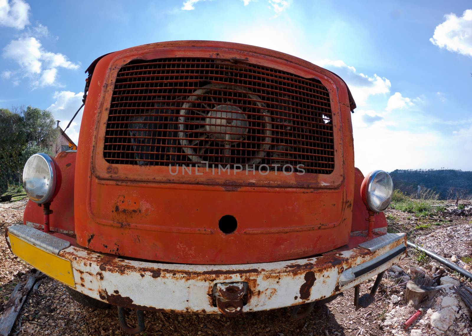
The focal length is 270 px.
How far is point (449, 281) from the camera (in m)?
2.982
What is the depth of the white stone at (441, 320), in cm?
244.9
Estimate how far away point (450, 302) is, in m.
2.568
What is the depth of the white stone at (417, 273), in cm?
319.5
